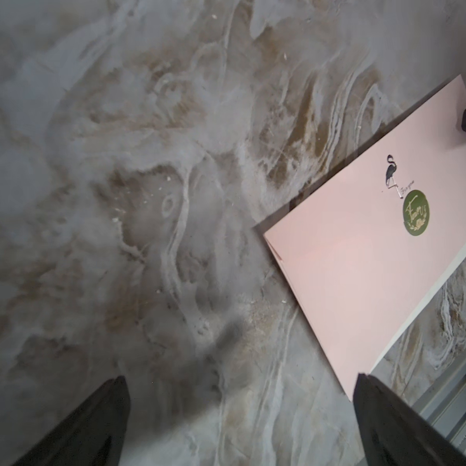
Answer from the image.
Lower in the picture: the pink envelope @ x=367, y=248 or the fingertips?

The fingertips.

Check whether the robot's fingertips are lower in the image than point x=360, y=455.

No.

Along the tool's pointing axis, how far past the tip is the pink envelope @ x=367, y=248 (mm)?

Around 84 mm.

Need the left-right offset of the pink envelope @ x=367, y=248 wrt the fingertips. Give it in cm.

Right: 8.0 cm.

